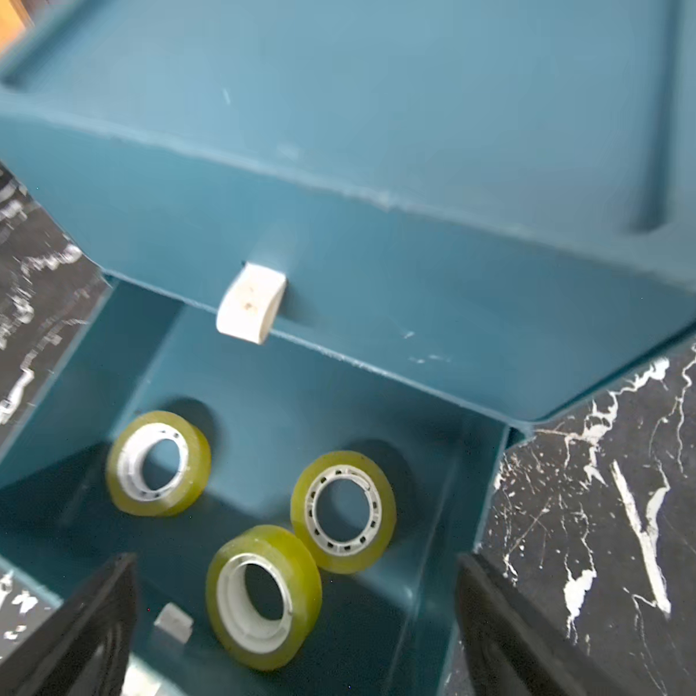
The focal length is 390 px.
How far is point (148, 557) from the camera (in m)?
0.196
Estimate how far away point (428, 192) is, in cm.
7.9
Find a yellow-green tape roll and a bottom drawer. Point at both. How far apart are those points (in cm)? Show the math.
Yellow-green tape roll: at (261, 641), depth ≈ 16.2 cm
Bottom drawer: at (281, 404), depth ≈ 21.6 cm
Gap in the image plane ≈ 8.5 cm
Depth gap = 21.6 - 16.2 = 5.4 cm
Straight-line distance = √(gap in the image plane² + depth gap²) = √(8.5² + 5.4²) = 10.1 cm
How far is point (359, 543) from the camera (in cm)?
17.6
